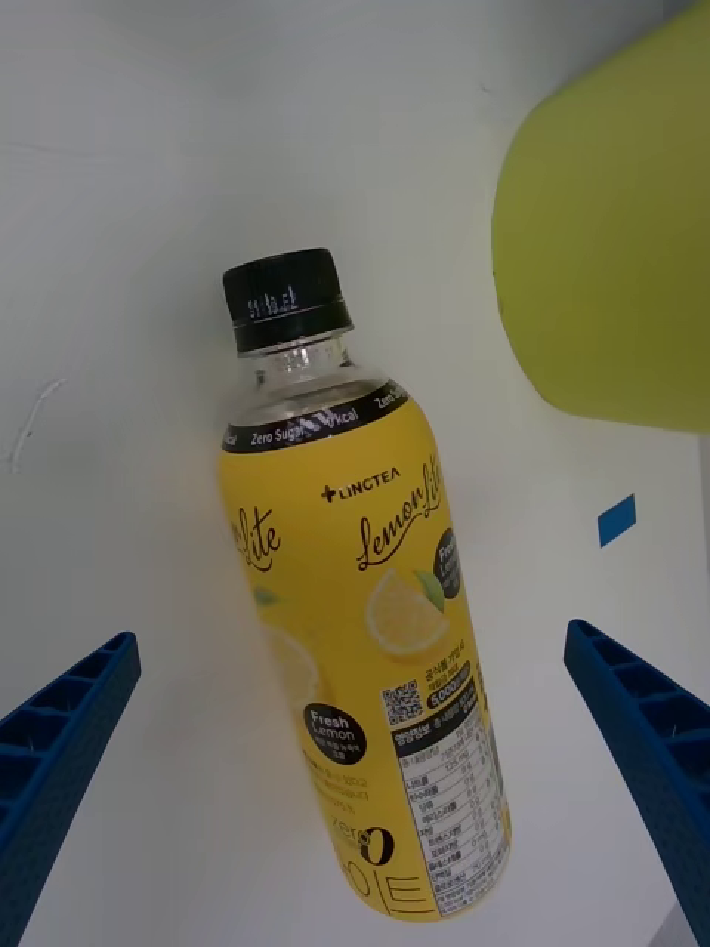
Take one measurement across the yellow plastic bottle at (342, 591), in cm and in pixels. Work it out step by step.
Actual span ≈ 6.0 cm
Edges: (258, 613), (460, 562)
Span in pixels = sqrt((460 - 258)^2 + (613 - 562)^2) = 208 px
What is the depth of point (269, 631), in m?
0.166
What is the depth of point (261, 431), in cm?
14.6
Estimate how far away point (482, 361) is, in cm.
25.2
